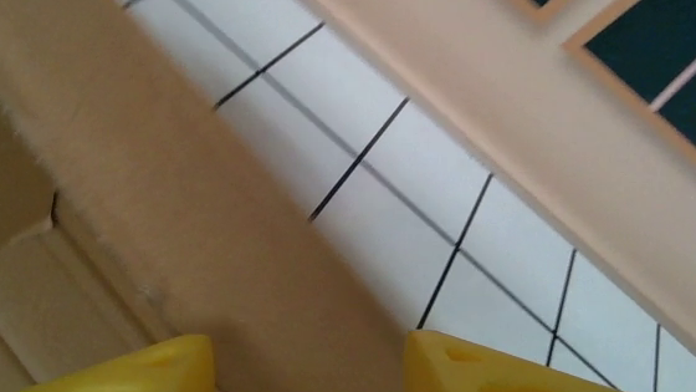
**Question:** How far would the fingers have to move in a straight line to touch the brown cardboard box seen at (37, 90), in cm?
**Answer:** 8.2

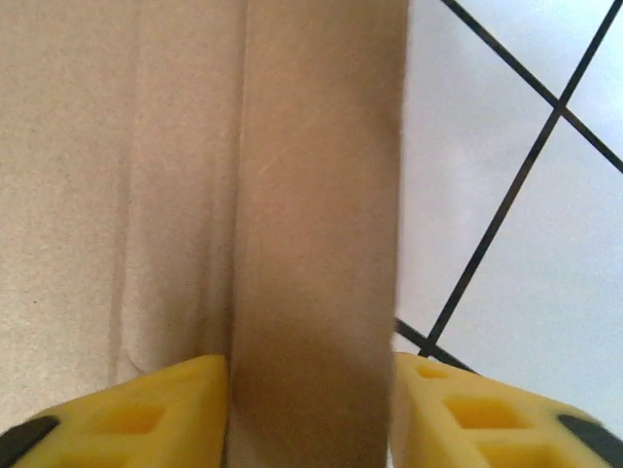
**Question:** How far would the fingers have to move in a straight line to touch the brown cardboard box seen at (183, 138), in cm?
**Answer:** 6.9

